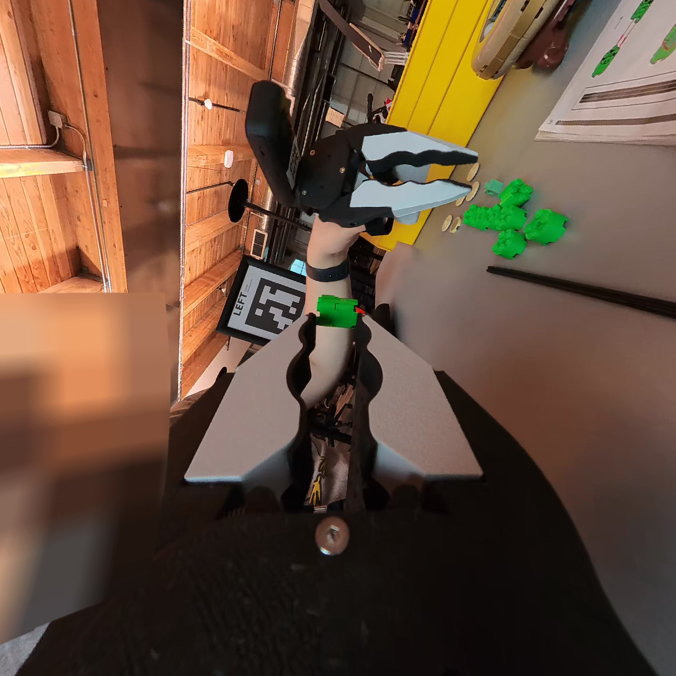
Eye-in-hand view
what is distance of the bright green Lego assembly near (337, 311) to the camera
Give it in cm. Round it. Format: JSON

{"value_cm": 14}

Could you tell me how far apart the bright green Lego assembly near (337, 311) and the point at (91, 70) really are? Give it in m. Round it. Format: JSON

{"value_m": 3.48}

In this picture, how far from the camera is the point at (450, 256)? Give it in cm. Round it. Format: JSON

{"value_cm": 27}

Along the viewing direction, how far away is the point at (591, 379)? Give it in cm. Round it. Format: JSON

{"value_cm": 10}

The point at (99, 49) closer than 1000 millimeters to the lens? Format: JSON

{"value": false}

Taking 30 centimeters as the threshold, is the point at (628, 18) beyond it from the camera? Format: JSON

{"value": false}

